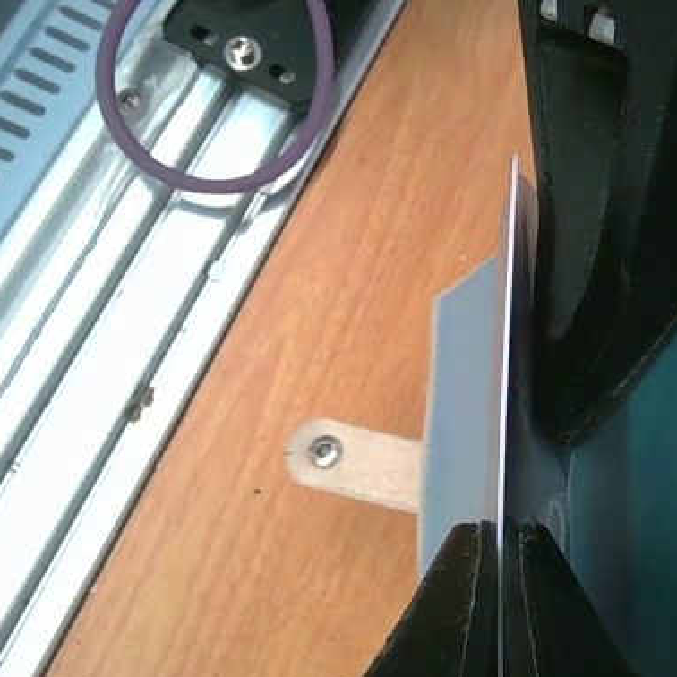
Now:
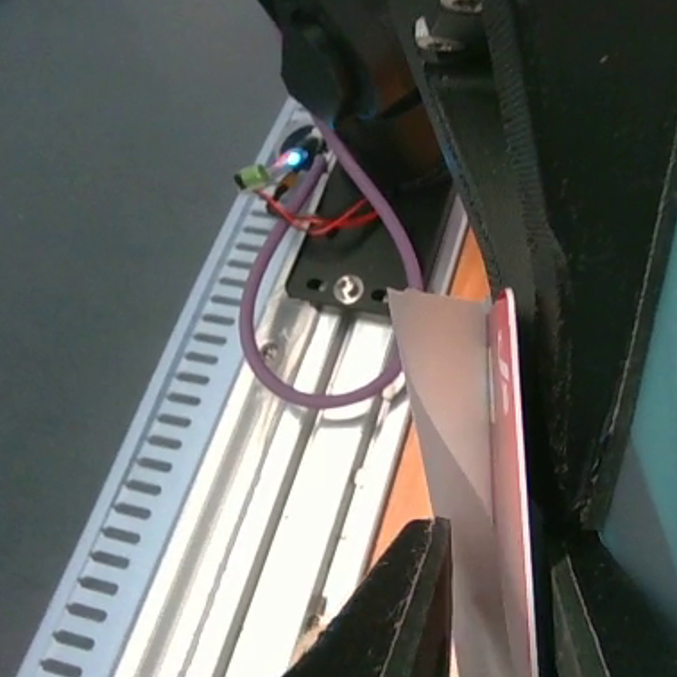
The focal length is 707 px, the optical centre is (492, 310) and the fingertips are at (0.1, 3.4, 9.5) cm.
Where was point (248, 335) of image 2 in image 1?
[105, 74]
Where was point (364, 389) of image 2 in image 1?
[237, 181]
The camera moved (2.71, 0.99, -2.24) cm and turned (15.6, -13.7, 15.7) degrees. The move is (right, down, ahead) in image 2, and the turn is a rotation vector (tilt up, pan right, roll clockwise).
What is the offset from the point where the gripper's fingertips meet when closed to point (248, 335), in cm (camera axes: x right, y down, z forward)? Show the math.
In image 1: (105, 74)
Lens distortion: small
With the camera's turn undone = (105, 74) rotated by (-15.6, 13.7, -15.7) degrees = (292, 362)
Parallax in x = 292 - 248 = 44 px
Pixels from centre = 292 - 492 = -200 px
Depth = (focal length × move right - pixels from centre × move ahead) / parallax = (707 × 2.71 - (-200) × (-2.24)) / 44 = (1915.97 - 448) / 44 = 1467.97 / 44 = 33.4 cm
Right of the camera = (x - centre x) × depth / focal length = (248 - 492) × 33.4 / 707 = -11.5 cm
Down from the camera = (y - centre y) × depth / focal length = (335 - 310) × 33.4 / 707 = 1.2 cm
From the fingertips = (right, down, depth) - fingertips = (-11.5, 1.2, 33.4) - (0.1, 3.4, 9.5) = (-11.6, -2.2, 23.9) cm
Is that point where the fingertips would close? no
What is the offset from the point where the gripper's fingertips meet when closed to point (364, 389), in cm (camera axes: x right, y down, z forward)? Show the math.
In image 1: (237, 181)
Lens distortion: small
With the camera's turn undone = (237, 181) rotated by (-15.6, 13.7, -15.7) degrees = (417, 423)
Parallax in x = 417 - 364 = 53 px
Pixels from centre = 417 - 492 = -75 px
Depth = (focal length × move right - pixels from centre × move ahead) / parallax = (707 × 2.71 - (-75) × (-2.24)) / 53 = (1915.97 - 168) / 53 = 1747.97 / 53 = 33.0 cm
Right of the camera = (x - centre x) × depth / focal length = (364 - 492) × 33.0 / 707 = -6.0 cm
Down from the camera = (y - centre y) × depth / focal length = (389 - 310) × 33.0 / 707 = 3.7 cm
From the fingertips = (right, down, depth) - fingertips = (-6.0, 3.7, 33.0) - (0.1, 3.4, 9.5) = (-6.1, 0.3, 23.5) cm
Is that point where the fingertips would close? no
